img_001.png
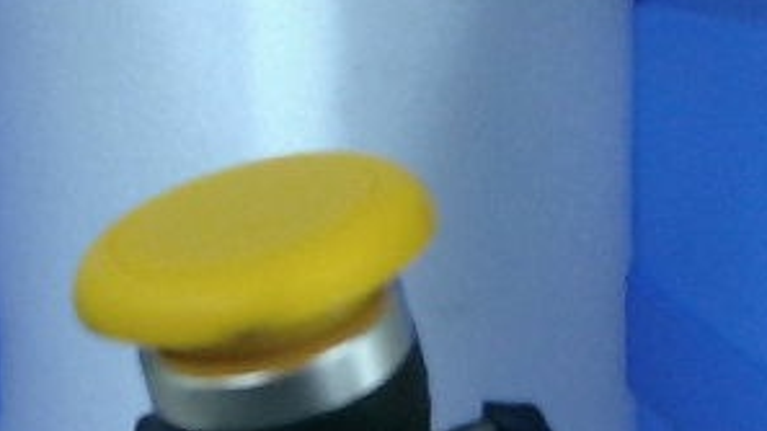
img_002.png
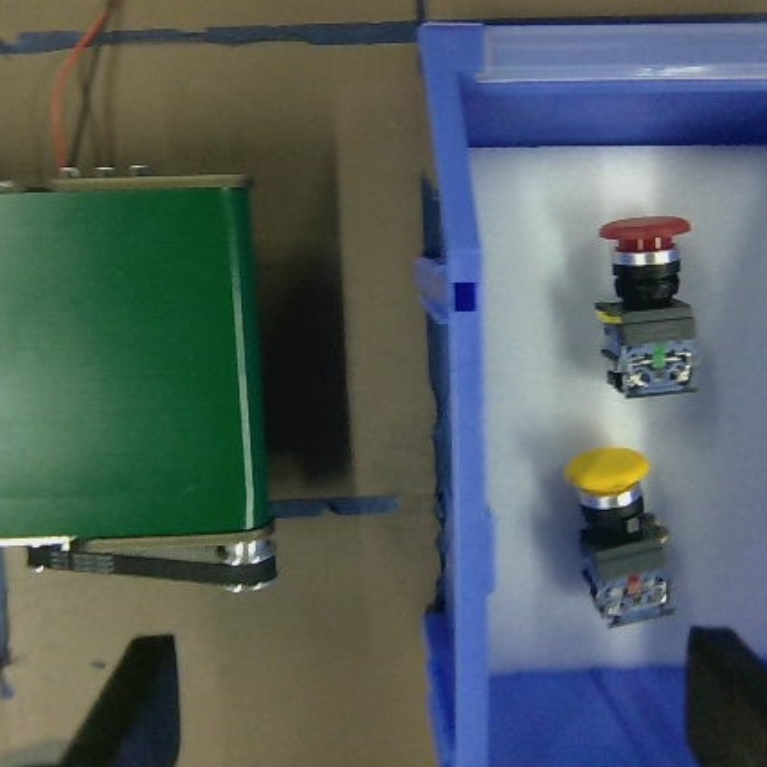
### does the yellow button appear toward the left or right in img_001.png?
Left.

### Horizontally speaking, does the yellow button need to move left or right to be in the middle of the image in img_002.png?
Left.

